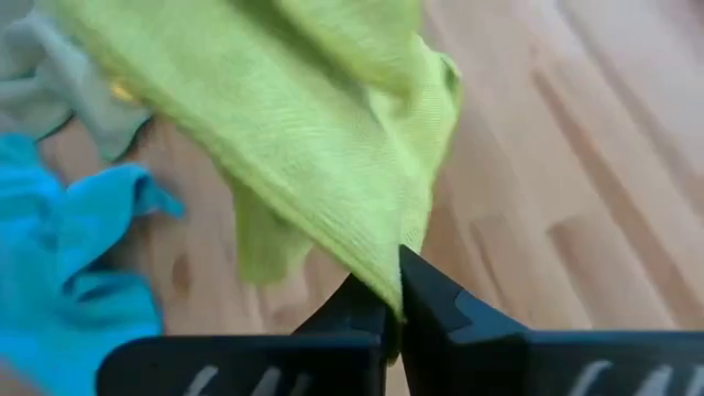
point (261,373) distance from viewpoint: 3.6 cm
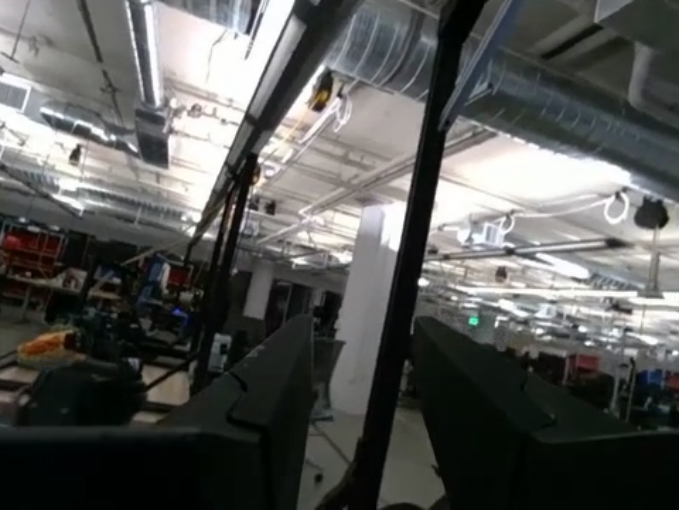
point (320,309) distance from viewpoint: 535.5 cm
